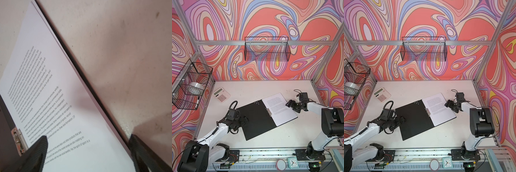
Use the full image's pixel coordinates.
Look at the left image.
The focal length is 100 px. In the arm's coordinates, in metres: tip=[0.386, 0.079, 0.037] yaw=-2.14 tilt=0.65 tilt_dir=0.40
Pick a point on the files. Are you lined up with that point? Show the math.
Files: at (52, 74)
Where the gripper would land if it went straight down: (97, 128)
Error right in the image ≈ -0.075 m
Error up in the image ≈ 0.060 m
Image right, in the arm's axes = (cos(yaw), sin(yaw)) = (cos(-2.14), sin(-2.14)) = (-0.539, -0.842)
Image up, in the arm's axes = (-sin(yaw), cos(yaw)) = (0.842, -0.539)
Move = error right * image right + error up * image up = -0.075 * (-0.539, -0.842) + 0.060 * (0.842, -0.539) = (0.091, 0.031) m
Target = tip + move = (0.386, 0.079) + (0.091, 0.031) = (0.477, 0.110) m
Length of the move = sqrt(0.091^2 + 0.031^2) = 0.096 m
Lined up (within 0.02 m)? 0.096 >= 0.02, so no
